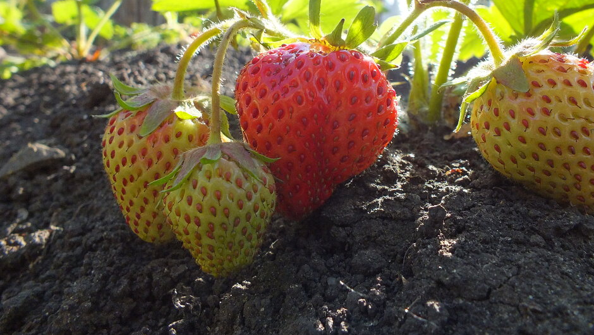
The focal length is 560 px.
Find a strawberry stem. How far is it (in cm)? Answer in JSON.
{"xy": [217, 79], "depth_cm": 11.5}
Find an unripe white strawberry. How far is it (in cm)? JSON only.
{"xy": [558, 132], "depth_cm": 10.9}
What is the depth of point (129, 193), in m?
0.118
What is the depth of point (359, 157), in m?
0.119
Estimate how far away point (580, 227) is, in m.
0.107
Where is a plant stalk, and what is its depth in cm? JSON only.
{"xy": [417, 45], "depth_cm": 16.2}
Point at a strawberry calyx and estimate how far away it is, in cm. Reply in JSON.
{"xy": [506, 66], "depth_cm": 11.6}
